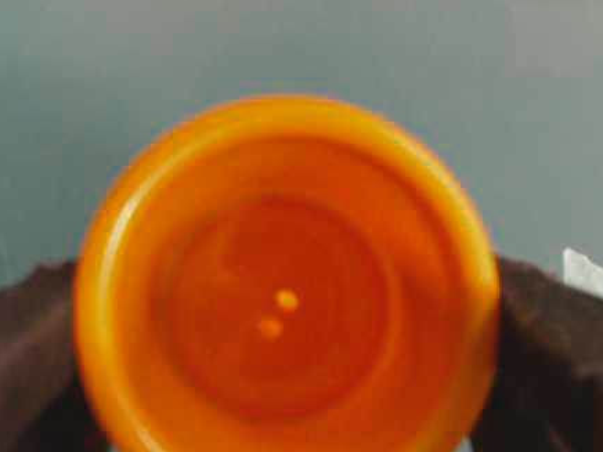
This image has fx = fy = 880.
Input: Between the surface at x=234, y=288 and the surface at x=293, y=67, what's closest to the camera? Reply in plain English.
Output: Comparing the surface at x=234, y=288 and the surface at x=293, y=67, the smaller distance from the camera belongs to the surface at x=234, y=288.
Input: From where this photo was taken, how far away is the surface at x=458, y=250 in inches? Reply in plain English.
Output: The surface at x=458, y=250 lies at roughly 4.8 inches from the camera.
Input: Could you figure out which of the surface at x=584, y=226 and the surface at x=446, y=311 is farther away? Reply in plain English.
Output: Of the surface at x=584, y=226 and the surface at x=446, y=311, the more distant from the viewpoint is the surface at x=584, y=226.
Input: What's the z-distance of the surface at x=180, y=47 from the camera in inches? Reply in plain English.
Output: In this image, the depth of the surface at x=180, y=47 is roughly 9.6 inches.
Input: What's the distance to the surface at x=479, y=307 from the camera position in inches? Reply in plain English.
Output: The camera is separated from the surface at x=479, y=307 by 4.8 inches.
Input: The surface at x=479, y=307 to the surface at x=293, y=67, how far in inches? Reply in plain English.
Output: distance from the surface at x=479, y=307 to the surface at x=293, y=67 is roughly 5.4 inches
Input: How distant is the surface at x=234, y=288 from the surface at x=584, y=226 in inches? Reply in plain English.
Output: Measured in 3D, the distance from the surface at x=584, y=226 to the surface at x=234, y=288 is 4.9 inches.
